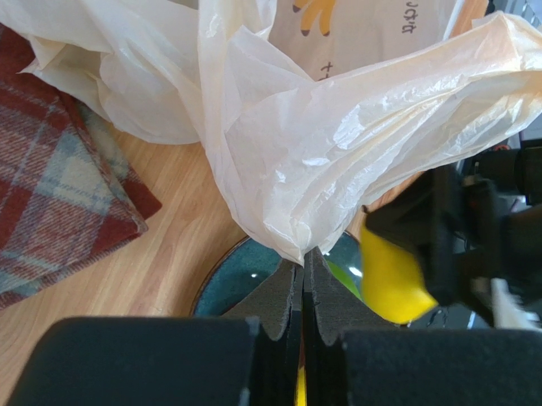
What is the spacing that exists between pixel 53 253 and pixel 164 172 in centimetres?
10.0

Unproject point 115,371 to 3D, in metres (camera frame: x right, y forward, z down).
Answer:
(-0.013, 0.032, 0.014)

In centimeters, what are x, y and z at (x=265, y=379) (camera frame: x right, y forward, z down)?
(-0.1, 4.4, 2.1)

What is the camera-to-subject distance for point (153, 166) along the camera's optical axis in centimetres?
29.7

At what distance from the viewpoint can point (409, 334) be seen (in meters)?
0.032

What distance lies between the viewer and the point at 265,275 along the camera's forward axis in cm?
33.2

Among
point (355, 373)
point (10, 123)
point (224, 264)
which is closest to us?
point (355, 373)

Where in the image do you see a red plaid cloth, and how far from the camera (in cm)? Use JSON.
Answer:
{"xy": [15, 169], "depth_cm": 23.0}

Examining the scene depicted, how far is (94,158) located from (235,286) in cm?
14.5

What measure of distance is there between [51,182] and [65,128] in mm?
34

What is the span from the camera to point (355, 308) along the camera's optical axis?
0.083 meters

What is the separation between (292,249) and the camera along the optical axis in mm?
118

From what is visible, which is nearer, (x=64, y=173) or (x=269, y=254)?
(x=64, y=173)

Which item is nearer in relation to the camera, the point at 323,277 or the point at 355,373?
the point at 355,373

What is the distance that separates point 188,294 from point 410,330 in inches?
11.70

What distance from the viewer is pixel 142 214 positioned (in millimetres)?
267

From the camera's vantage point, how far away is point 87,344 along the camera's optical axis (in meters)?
0.034

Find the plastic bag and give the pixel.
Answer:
[346, 144]

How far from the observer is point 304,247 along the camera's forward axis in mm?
123
